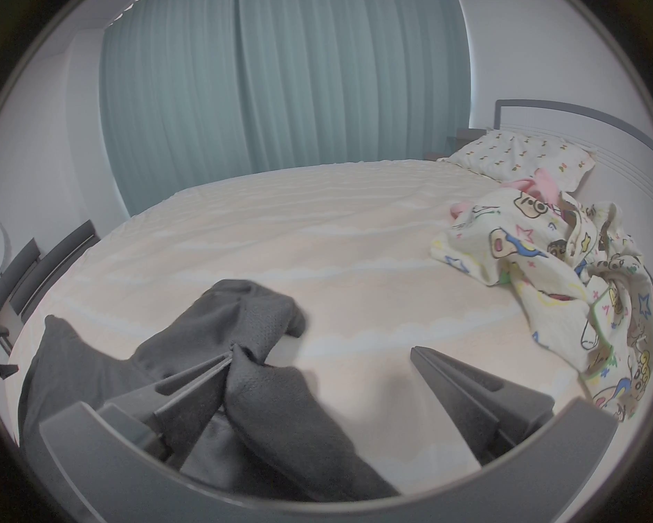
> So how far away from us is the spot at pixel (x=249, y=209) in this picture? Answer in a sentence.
Looking through the camera, the spot at pixel (x=249, y=209) is about 35.5 cm away.
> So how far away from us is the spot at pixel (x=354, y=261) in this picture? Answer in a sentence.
Looking through the camera, the spot at pixel (x=354, y=261) is about 18.0 cm away.
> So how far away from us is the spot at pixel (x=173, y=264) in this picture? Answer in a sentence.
Looking through the camera, the spot at pixel (x=173, y=264) is about 20.6 cm away.
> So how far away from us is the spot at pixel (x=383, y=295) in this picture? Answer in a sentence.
Looking through the camera, the spot at pixel (x=383, y=295) is about 14.1 cm away.
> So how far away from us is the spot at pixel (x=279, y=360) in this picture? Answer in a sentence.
Looking through the camera, the spot at pixel (x=279, y=360) is about 10.4 cm away.
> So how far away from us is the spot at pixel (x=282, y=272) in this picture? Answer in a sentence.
Looking through the camera, the spot at pixel (x=282, y=272) is about 17.5 cm away.
